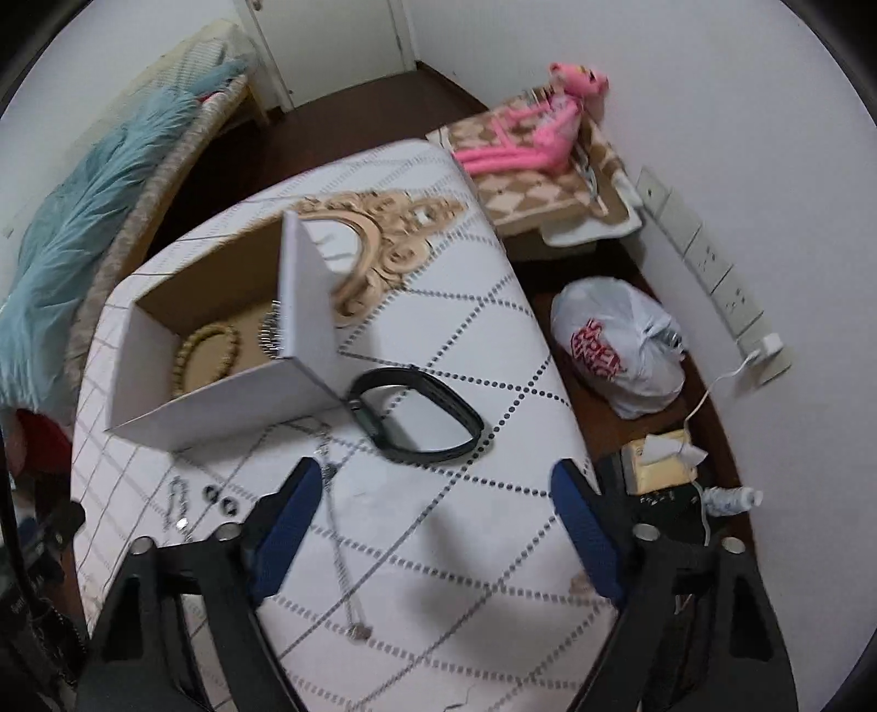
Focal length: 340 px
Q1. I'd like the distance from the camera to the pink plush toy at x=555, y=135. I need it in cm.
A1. ~48.4 cm.

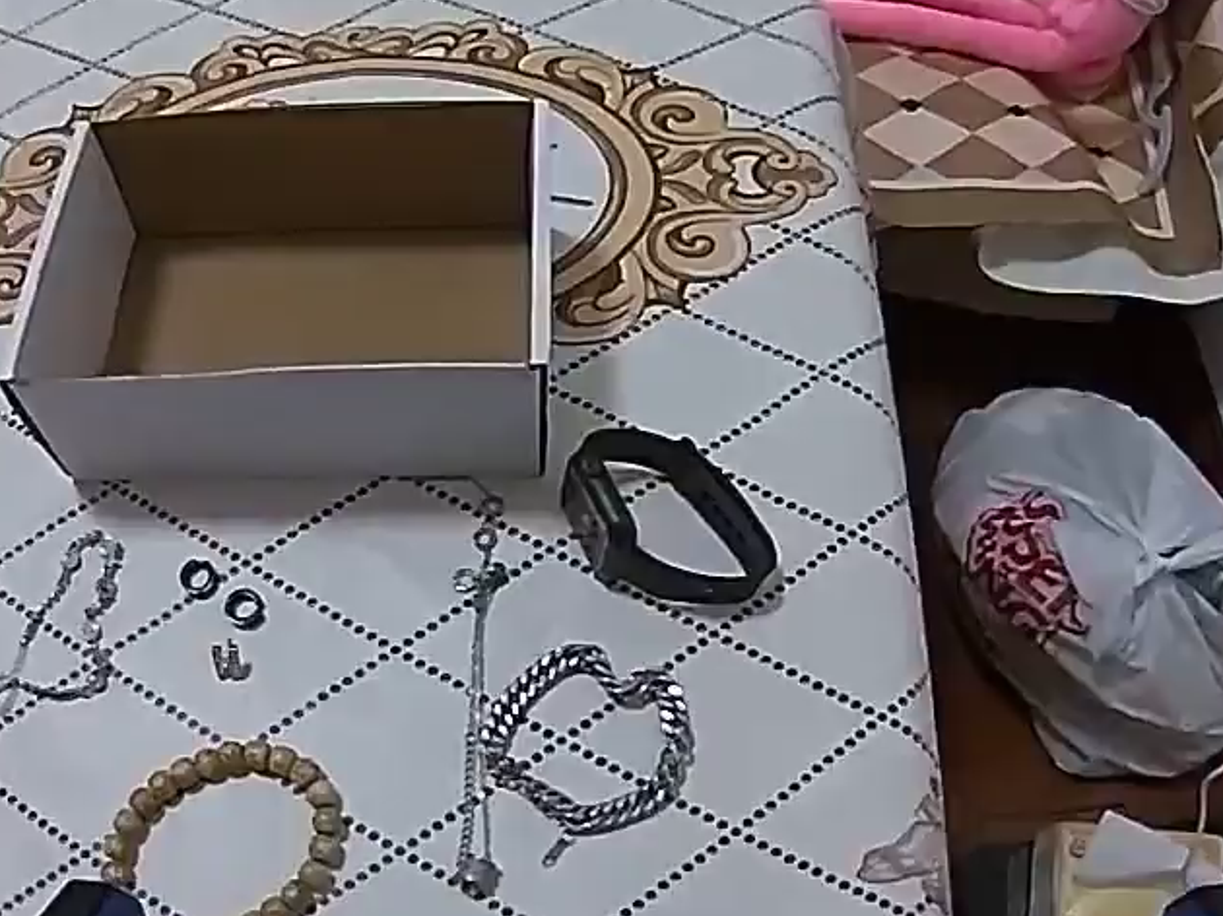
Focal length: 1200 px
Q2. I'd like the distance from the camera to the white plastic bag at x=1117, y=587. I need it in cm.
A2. ~73.5 cm.

